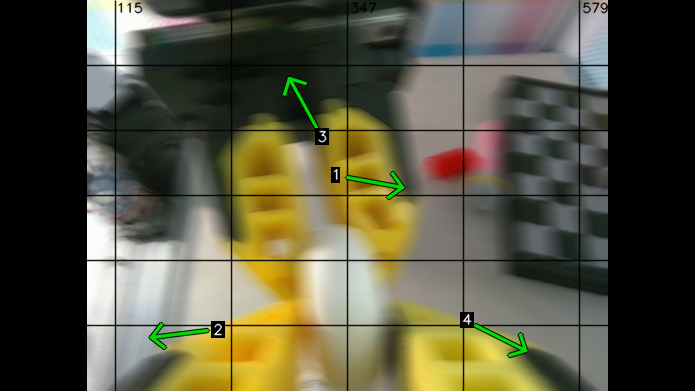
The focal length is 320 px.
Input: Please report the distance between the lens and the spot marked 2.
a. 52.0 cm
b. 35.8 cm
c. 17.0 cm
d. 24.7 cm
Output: b
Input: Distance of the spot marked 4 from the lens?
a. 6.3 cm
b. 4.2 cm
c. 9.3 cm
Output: a
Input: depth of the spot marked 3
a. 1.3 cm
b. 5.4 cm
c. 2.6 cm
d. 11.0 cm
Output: d
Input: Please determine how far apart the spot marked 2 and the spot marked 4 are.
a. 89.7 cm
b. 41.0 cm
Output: b
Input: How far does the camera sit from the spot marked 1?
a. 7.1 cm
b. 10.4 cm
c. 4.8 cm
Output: b
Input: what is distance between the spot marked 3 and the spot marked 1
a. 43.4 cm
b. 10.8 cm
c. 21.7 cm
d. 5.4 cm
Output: d
